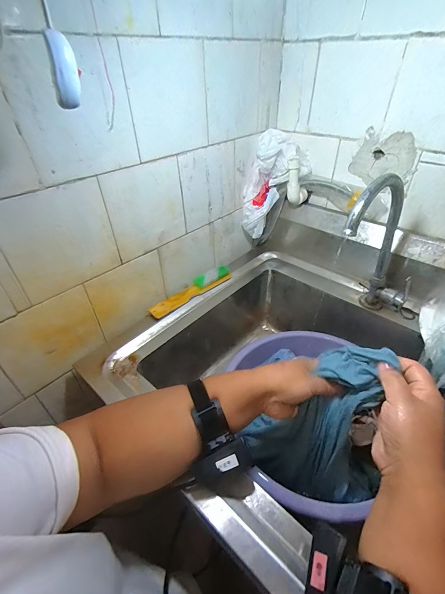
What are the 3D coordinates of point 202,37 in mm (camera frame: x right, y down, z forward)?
(-32, -403, 448)

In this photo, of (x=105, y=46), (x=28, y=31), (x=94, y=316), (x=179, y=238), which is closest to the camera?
(x=28, y=31)

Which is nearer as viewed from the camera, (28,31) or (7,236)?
(28,31)

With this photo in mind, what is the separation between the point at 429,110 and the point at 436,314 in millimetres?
344

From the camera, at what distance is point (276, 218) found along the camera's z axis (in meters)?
0.71

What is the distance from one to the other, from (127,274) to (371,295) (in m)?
0.48

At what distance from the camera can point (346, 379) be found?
0.36 metres

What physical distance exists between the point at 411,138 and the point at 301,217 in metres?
0.24

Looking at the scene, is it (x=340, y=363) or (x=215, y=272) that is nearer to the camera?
(x=340, y=363)

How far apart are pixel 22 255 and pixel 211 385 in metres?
0.31

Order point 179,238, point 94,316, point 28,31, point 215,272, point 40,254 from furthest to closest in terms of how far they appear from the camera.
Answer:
point 215,272
point 179,238
point 94,316
point 40,254
point 28,31

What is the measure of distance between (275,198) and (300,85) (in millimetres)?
220

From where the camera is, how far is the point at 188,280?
64.0 centimetres

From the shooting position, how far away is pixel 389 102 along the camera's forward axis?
1.678 ft

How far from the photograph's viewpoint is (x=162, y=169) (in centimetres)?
48.7

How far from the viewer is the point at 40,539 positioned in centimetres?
23.9

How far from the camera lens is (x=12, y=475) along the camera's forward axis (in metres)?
0.24

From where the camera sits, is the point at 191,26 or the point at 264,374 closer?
the point at 264,374

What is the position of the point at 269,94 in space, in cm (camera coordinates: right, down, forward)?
(9.8, -42.3, 60.5)

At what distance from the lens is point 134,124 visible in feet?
1.40

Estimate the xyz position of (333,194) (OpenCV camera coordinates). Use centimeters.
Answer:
(24.4, -22.6, 63.7)

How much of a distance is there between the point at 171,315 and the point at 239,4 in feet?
1.79

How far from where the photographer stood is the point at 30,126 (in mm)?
333
